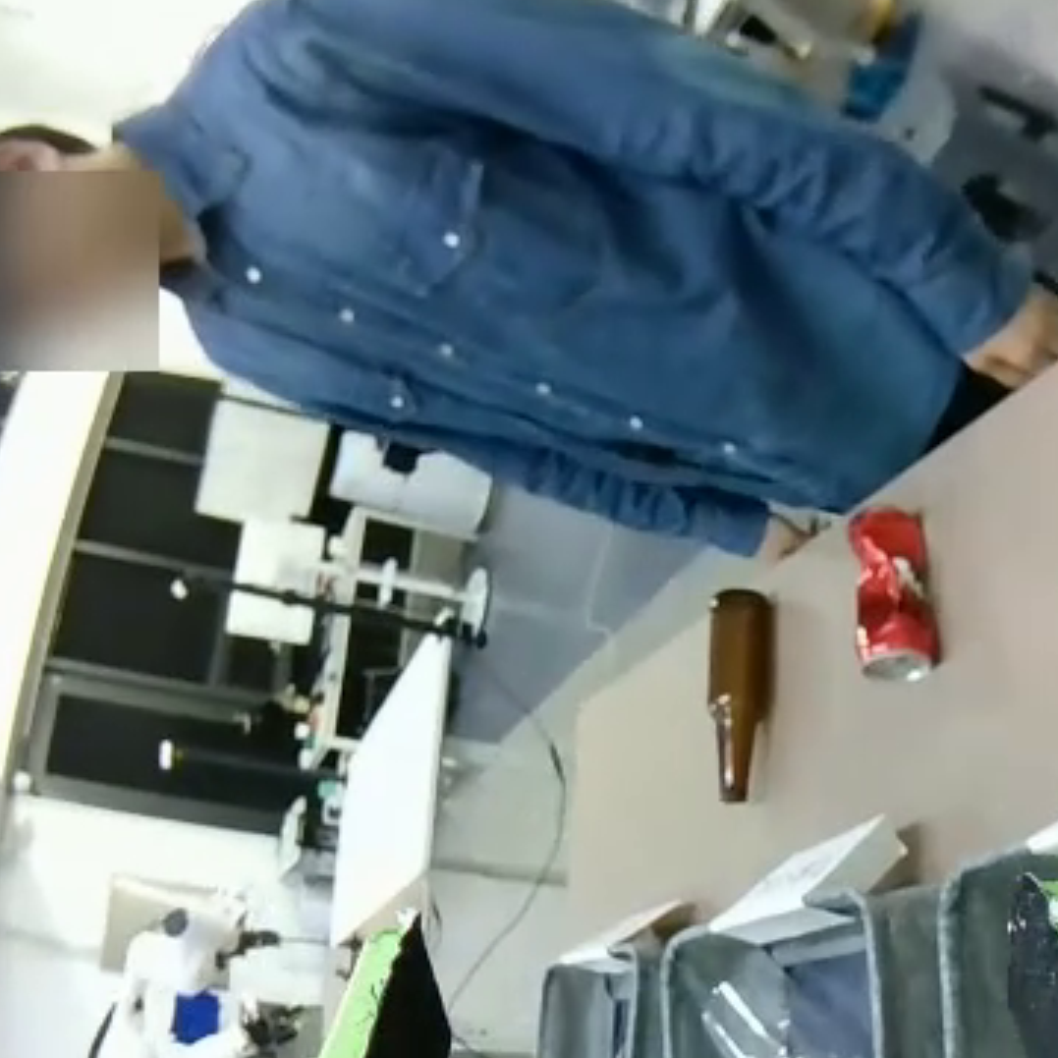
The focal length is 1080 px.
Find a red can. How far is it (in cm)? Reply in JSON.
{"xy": [894, 590], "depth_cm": 73.9}
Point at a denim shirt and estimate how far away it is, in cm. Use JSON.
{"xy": [593, 249], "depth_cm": 71.8}
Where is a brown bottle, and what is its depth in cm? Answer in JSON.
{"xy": [735, 694], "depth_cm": 92.5}
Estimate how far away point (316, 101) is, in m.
0.637
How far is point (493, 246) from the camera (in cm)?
69.8
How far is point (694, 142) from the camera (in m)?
0.674
